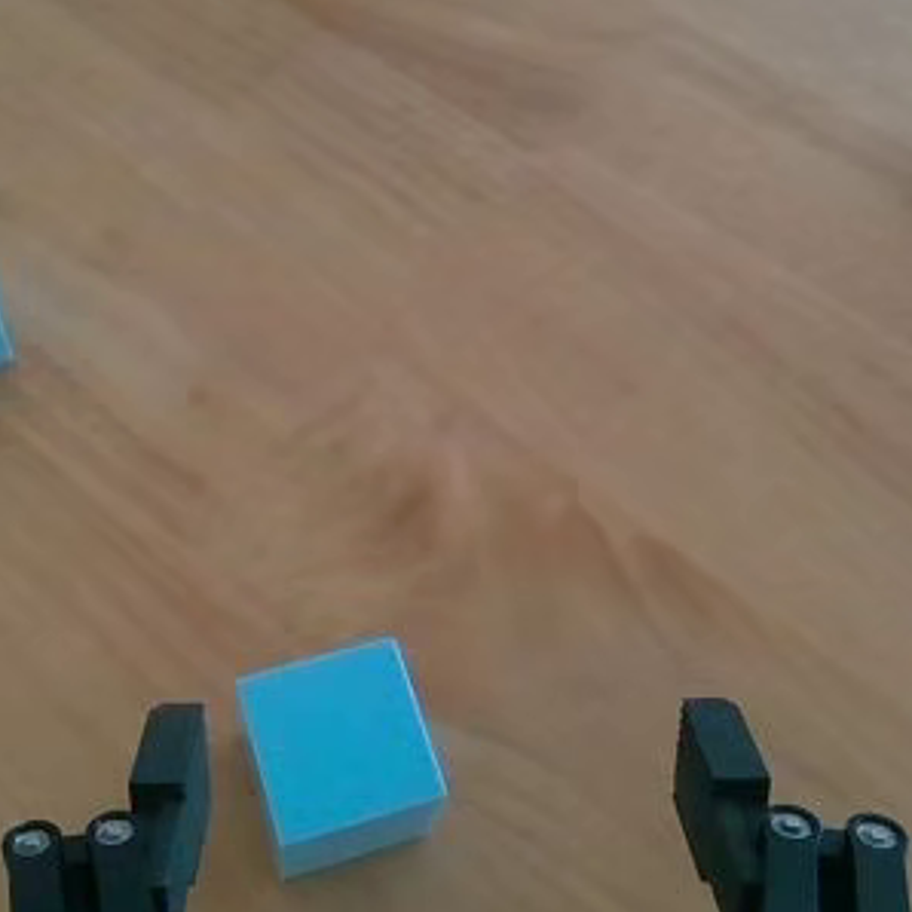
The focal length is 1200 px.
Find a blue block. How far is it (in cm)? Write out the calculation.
Pixel: (344, 757)
Edge pixels: (261, 778), (426, 732)
Apparent span = sqrt((426 - 261)**2 + (778 - 732)**2) = 171 px
Physical span ~ 3.0 cm
Depth = focal length * physical span / apparent span = 1200 * 3.0 / 171 = 21.1 cm
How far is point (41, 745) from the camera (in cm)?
23.5
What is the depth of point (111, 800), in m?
0.230
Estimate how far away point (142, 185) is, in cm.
31.3
